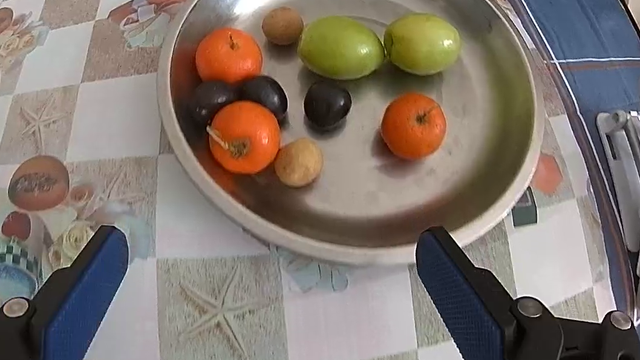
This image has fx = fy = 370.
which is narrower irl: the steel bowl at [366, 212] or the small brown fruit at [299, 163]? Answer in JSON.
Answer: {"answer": "small brown fruit"}
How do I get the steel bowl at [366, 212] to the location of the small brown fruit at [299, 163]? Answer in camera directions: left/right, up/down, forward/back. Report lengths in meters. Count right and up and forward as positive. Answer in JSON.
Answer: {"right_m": -0.037, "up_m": 0.028, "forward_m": -0.005}
